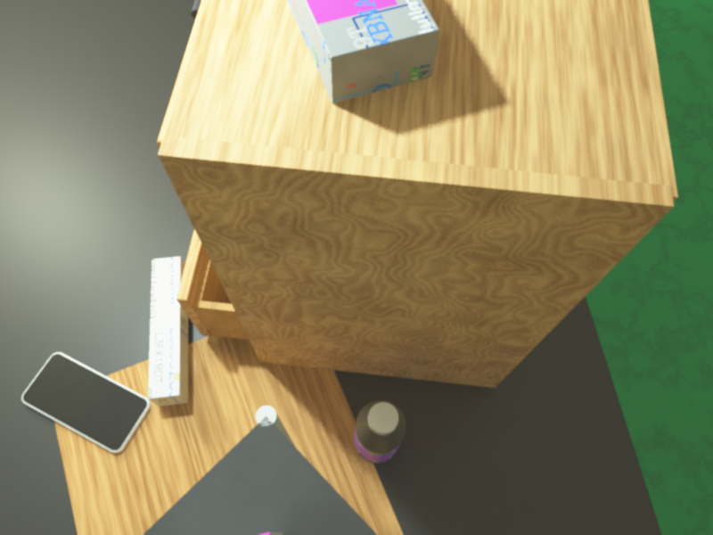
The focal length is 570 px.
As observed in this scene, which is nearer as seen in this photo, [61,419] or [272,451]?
[272,451]

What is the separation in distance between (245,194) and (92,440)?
1.570 ft

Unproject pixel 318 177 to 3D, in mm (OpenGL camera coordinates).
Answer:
(-23, 54, -347)

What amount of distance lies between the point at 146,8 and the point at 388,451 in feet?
2.854

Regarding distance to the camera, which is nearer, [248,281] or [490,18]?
[490,18]

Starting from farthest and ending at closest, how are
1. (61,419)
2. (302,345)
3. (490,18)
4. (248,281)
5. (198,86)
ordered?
(61,419)
(302,345)
(248,281)
(490,18)
(198,86)

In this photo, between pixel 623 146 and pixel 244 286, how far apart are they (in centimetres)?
32.5

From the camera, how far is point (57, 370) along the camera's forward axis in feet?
2.393

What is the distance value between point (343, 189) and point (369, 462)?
44.3 cm

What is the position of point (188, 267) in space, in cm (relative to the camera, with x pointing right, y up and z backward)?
(-18.9, -0.1, -64.6)

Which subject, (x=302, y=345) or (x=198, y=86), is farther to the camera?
(x=302, y=345)

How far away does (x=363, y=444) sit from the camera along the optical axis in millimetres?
604

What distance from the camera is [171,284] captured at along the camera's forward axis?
74.5 centimetres

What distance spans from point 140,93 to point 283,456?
2.422 ft

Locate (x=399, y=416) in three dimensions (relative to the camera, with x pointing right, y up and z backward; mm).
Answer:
(45, -156, -600)

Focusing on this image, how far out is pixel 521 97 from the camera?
36.7cm

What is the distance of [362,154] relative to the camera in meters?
0.346

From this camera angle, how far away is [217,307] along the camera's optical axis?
652 millimetres

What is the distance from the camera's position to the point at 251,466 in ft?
1.312

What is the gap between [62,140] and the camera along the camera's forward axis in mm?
892

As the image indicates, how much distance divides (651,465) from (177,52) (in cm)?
129.7

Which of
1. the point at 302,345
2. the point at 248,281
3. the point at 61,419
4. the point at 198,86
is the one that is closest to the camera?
the point at 198,86

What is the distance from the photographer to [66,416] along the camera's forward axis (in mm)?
705
